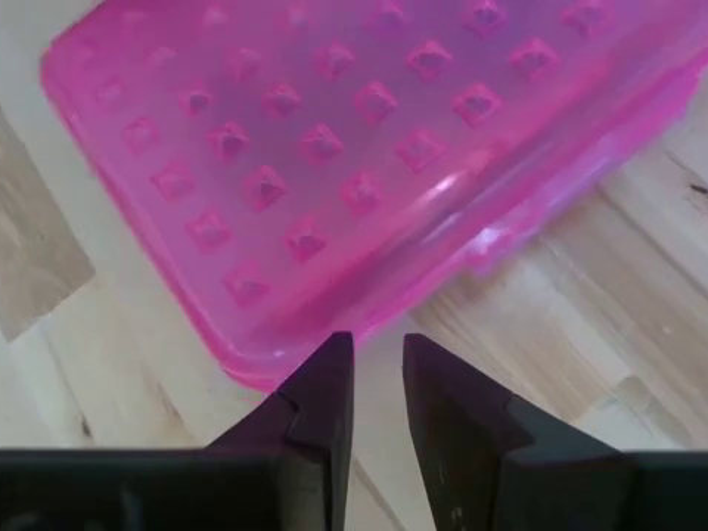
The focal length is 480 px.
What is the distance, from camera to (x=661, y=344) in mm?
155

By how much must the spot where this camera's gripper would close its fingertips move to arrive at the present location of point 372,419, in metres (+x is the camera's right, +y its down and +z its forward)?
(0.000, 0.032, 0.052)

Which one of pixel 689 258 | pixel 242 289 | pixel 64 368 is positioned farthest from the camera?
pixel 64 368

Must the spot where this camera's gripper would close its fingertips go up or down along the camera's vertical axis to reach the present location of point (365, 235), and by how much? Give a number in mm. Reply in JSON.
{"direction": "up", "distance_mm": 26}

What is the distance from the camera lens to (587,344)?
0.519ft

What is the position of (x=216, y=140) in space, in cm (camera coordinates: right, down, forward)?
(-3.6, -3.2, 12.3)

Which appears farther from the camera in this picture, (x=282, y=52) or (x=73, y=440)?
(x=73, y=440)

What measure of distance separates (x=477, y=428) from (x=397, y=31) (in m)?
0.100

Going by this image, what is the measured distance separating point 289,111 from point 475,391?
0.083 meters

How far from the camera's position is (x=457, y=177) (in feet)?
0.368

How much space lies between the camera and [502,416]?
6.8 centimetres

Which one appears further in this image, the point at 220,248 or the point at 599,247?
the point at 599,247

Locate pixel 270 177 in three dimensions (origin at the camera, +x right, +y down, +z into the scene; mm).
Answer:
(-21, -22, 119)

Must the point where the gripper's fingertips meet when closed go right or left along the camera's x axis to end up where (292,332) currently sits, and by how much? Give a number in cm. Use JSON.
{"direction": "left", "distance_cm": 2.0}

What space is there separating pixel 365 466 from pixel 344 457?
0.083 meters

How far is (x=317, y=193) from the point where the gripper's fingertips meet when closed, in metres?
0.040

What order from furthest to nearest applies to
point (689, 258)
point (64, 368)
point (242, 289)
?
1. point (64, 368)
2. point (689, 258)
3. point (242, 289)

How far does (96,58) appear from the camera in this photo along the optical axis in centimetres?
13.5

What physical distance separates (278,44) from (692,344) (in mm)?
154

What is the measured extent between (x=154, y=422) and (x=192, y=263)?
0.283ft

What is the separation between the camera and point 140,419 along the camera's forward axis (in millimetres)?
172

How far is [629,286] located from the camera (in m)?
0.161

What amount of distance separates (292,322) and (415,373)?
3.2 centimetres

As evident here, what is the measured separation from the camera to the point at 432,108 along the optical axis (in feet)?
0.385

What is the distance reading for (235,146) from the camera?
0.122 metres

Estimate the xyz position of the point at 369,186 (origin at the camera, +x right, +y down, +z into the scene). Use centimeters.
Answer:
(0.3, -1.9, 11.5)

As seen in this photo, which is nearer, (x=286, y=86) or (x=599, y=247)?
(x=286, y=86)
